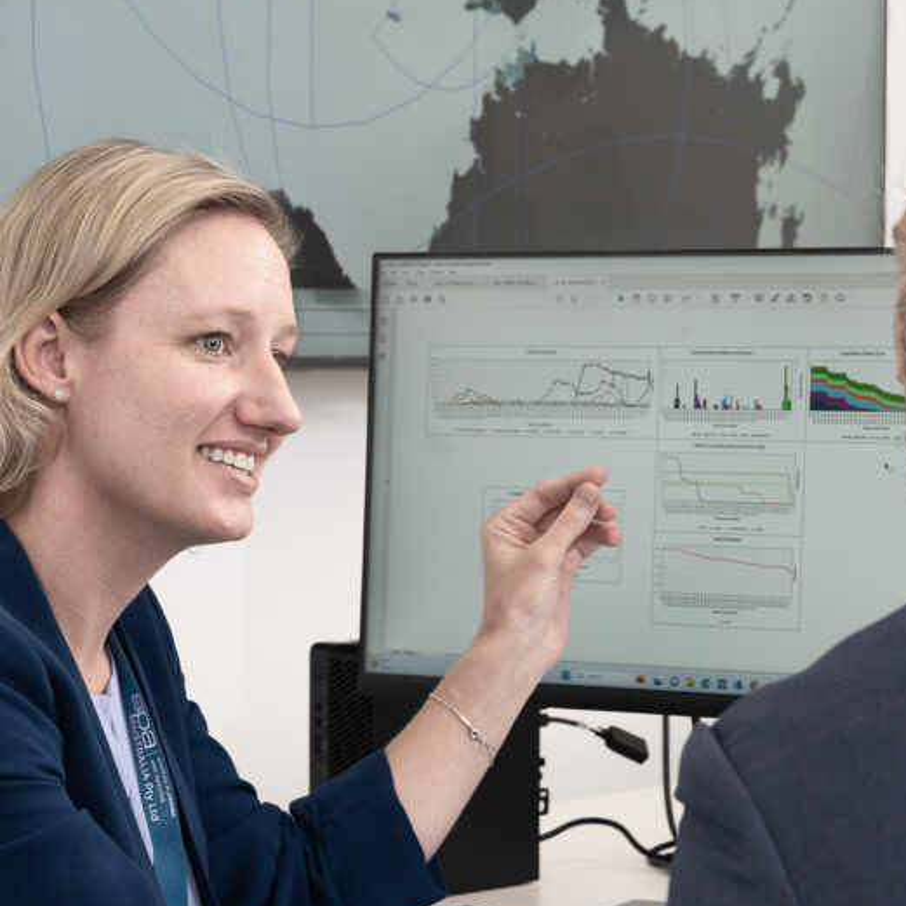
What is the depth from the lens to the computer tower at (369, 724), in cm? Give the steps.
Edge pixels: (316, 643), (535, 880)
True size parallel to the image plane: about 31.8 cm
Size in the image = sqrt((535 - 316)^2 + (880 - 643)^2) = 323 px
Focal length: about 1510 px
Depth = focal length * true size / size in the image = 1510 * 31.8 / 323 = 148.7 cm
